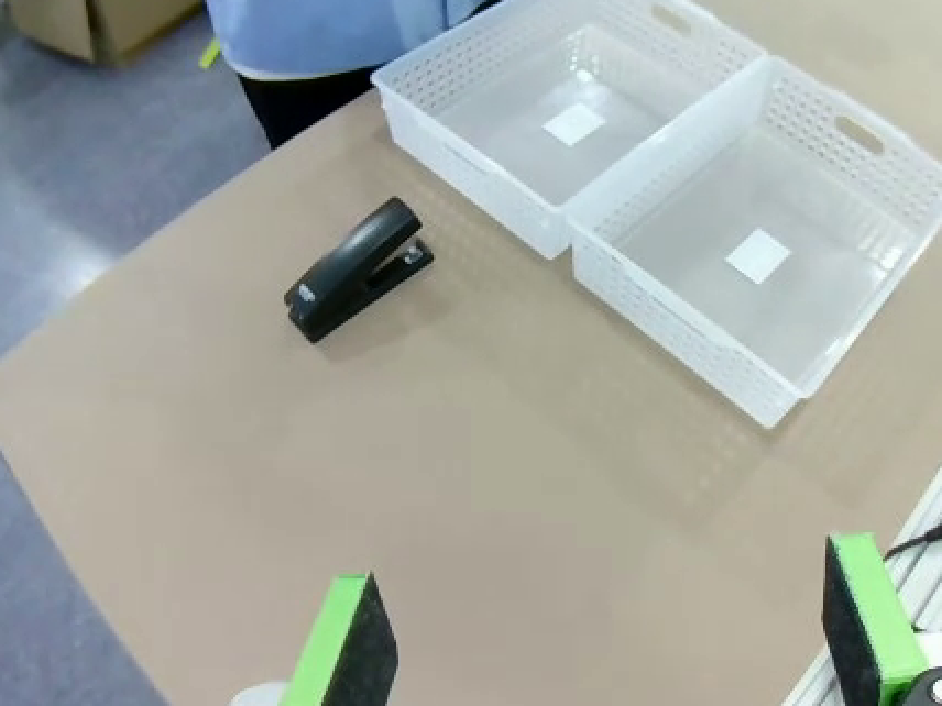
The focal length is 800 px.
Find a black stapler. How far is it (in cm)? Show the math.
Position in the image: (373, 260)
Edges: (296, 322), (419, 223)
Apparent size = sqrt((419 - 296)^2 + (322 - 223)^2) = 158 px
True size: about 11.6 cm
Distance from the camera = focal length * true size / apparent size = 800 * 11.6 / 158 = 58.7 cm
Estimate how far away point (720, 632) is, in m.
0.49
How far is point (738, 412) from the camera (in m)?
0.57
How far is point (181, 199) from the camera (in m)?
1.82
